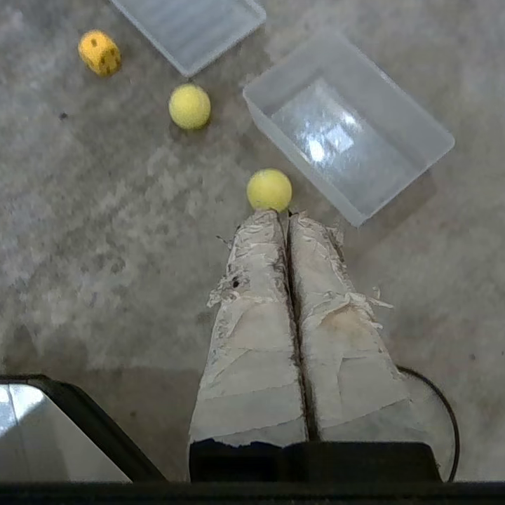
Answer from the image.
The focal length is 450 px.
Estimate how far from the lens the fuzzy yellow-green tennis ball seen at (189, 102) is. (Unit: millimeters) 693
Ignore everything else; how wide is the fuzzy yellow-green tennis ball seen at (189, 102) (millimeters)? 63
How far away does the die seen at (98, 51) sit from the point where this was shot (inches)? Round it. 29
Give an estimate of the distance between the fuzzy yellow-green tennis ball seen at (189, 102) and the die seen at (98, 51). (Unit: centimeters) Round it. 19
